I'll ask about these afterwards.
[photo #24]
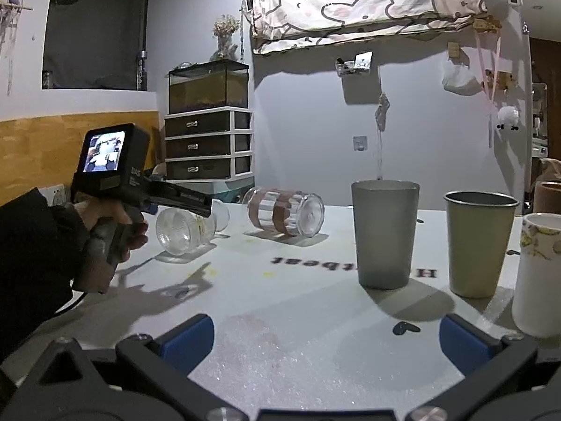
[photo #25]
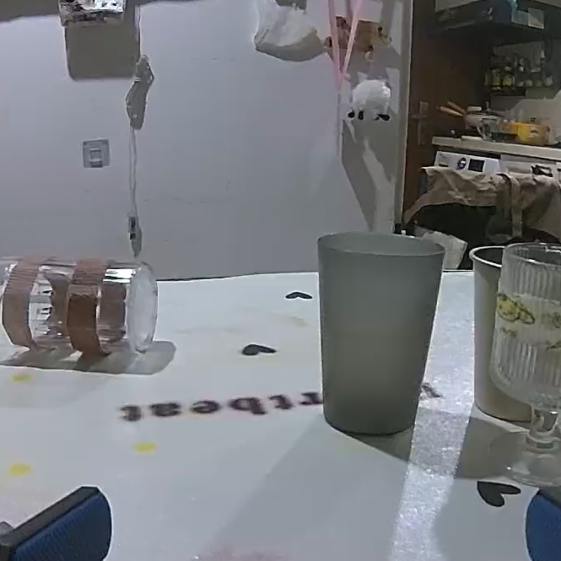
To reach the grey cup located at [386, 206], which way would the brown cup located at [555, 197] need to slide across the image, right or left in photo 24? left
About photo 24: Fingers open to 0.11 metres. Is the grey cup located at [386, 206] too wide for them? no
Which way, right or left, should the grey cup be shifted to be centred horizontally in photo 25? left
